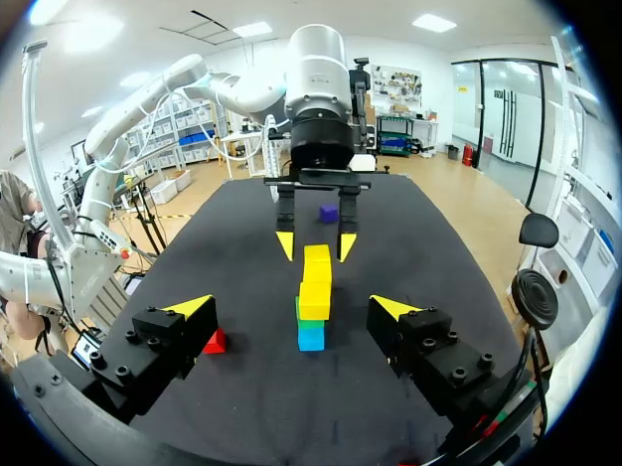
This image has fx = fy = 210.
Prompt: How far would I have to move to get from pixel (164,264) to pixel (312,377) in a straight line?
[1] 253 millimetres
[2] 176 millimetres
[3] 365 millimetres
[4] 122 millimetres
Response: 3

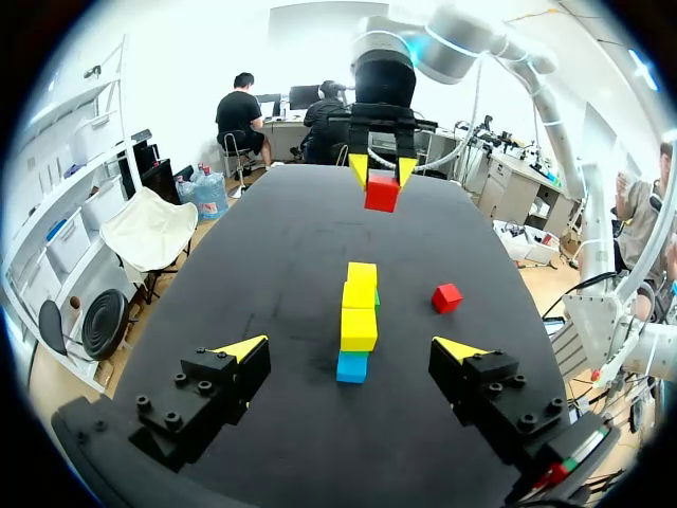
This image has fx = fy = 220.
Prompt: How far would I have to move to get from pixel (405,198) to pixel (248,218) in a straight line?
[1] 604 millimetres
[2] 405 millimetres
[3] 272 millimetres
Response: 2

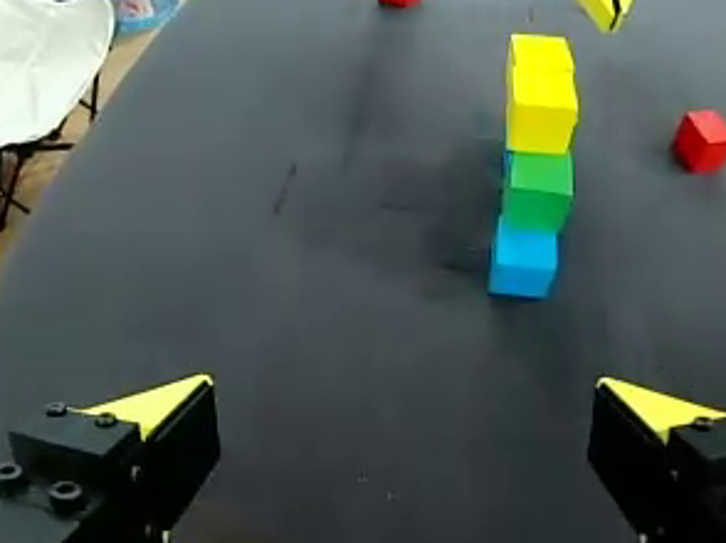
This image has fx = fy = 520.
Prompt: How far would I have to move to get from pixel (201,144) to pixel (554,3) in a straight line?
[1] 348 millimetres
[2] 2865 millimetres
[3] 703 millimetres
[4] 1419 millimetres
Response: 1

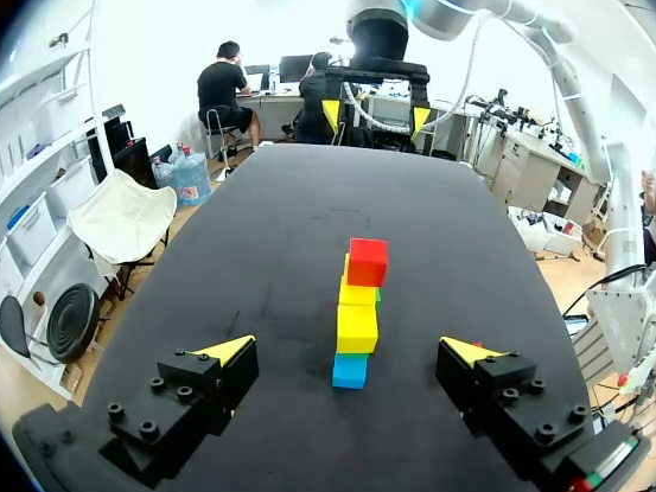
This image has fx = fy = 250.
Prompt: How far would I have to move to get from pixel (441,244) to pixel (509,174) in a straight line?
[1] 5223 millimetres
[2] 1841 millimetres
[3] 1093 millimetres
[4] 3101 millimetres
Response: 2

